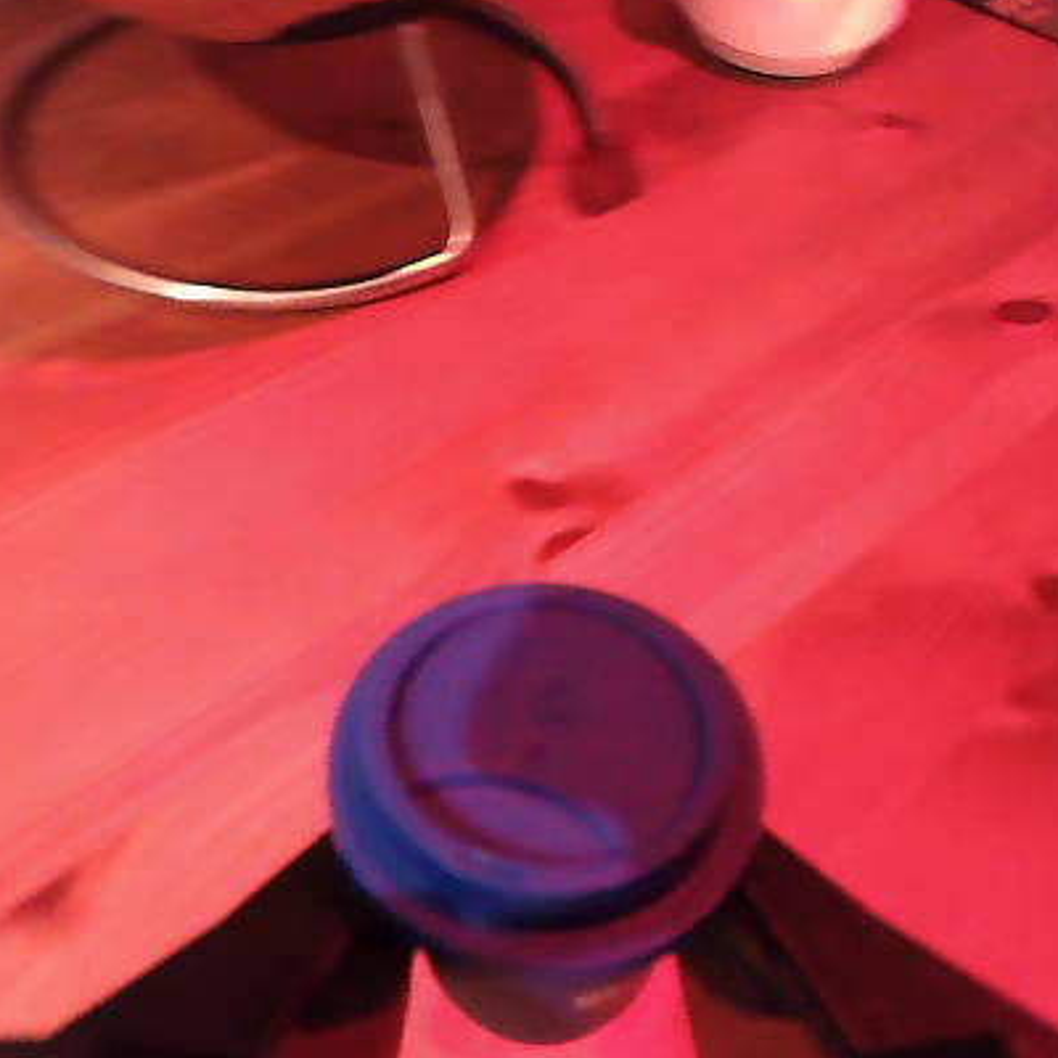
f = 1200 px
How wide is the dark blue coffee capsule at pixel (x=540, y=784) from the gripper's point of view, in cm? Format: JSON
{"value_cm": 3.2}
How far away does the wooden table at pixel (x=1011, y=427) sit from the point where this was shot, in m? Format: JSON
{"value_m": 0.320}
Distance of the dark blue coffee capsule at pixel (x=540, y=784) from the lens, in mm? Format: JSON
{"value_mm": 90}
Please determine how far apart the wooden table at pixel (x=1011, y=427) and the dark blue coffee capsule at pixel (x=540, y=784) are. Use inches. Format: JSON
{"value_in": 10.7}
